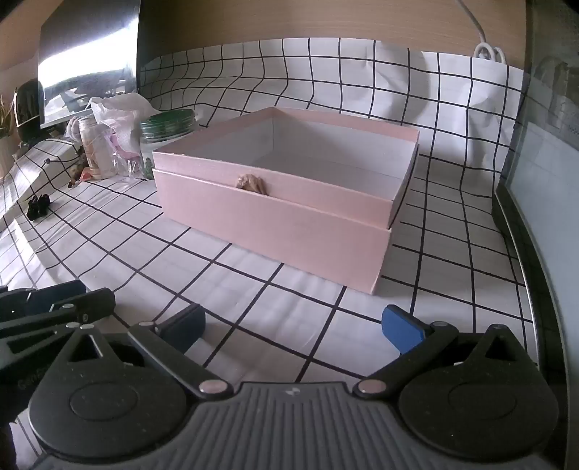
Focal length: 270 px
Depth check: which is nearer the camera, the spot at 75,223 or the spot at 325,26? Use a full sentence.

Between the spot at 75,223 and the spot at 325,26, the one more in the foreground is the spot at 75,223.

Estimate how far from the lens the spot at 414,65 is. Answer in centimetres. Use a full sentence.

The spot at 414,65 sits 25.7 cm from the camera.

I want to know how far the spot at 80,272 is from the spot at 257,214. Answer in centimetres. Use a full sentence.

The real-world distance between the spot at 80,272 and the spot at 257,214 is approximately 16.4 cm.

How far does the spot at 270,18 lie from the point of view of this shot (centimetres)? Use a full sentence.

The estimated depth of the spot at 270,18 from the camera is 31.4 cm.

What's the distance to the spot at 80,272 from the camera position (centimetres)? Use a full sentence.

From the lens, the spot at 80,272 is about 18.0 cm away.

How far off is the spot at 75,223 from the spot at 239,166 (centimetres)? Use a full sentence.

A string stretched from the spot at 239,166 to the spot at 75,223 would measure 22.9 cm.

